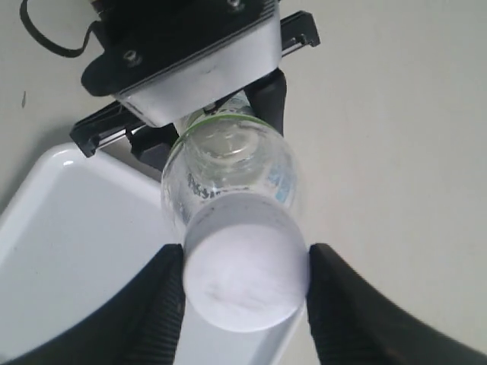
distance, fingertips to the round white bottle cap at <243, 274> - 2.5 cm
